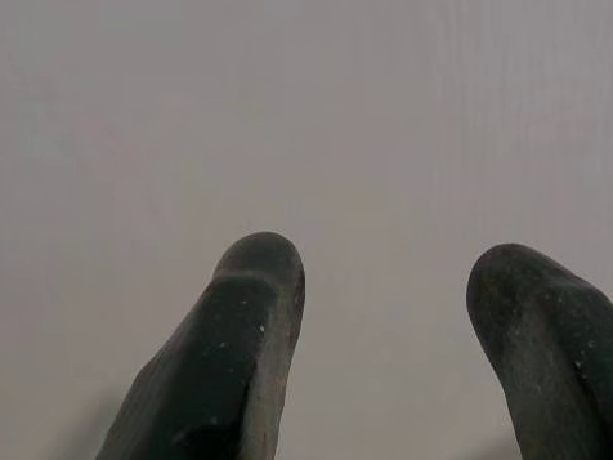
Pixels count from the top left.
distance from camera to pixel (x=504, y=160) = 15.8 cm
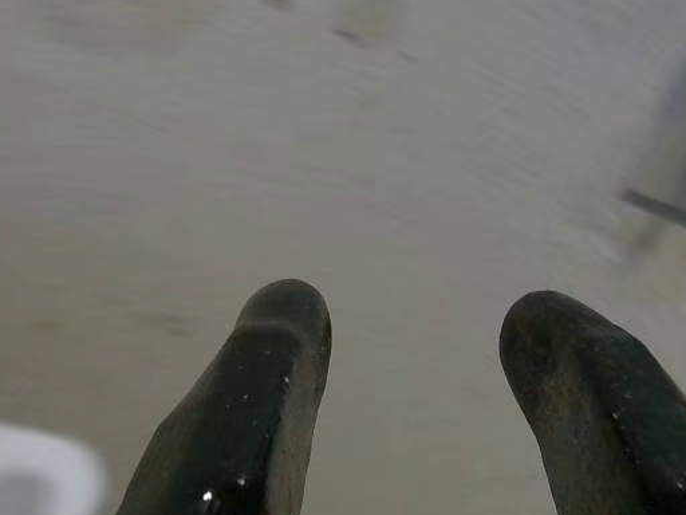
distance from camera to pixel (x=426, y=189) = 25.6 cm
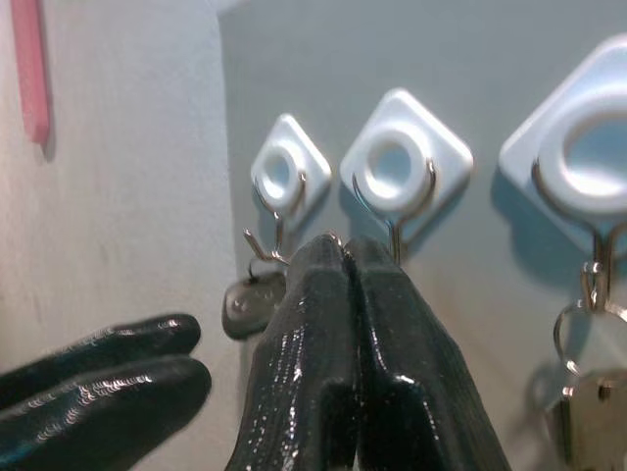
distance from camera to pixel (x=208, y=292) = 24.7 cm
